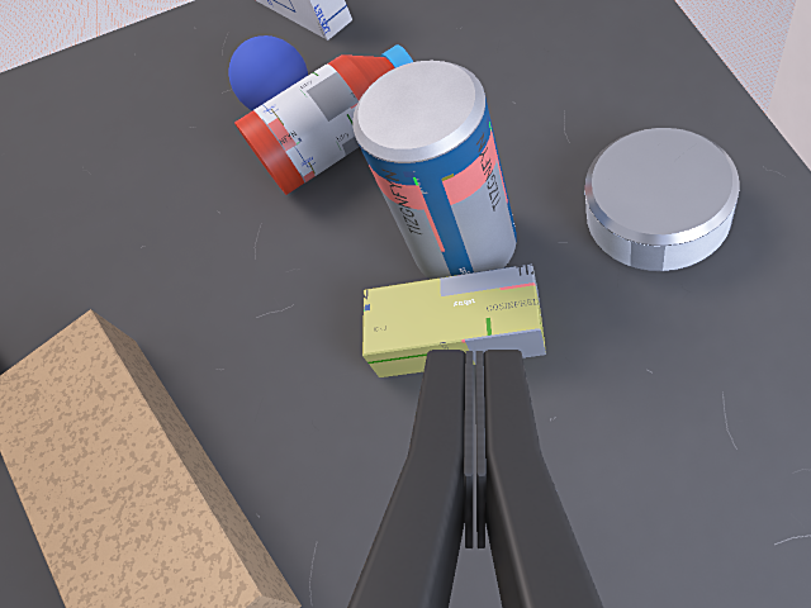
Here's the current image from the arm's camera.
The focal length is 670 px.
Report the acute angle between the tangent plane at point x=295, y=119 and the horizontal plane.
~32°

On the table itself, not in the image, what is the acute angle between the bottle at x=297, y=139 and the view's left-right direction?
~33°

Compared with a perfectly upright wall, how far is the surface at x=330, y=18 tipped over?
~0°

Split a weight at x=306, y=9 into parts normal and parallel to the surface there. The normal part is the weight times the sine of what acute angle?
~0°

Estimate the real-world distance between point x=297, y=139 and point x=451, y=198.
~155 mm

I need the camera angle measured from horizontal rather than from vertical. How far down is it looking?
~56°

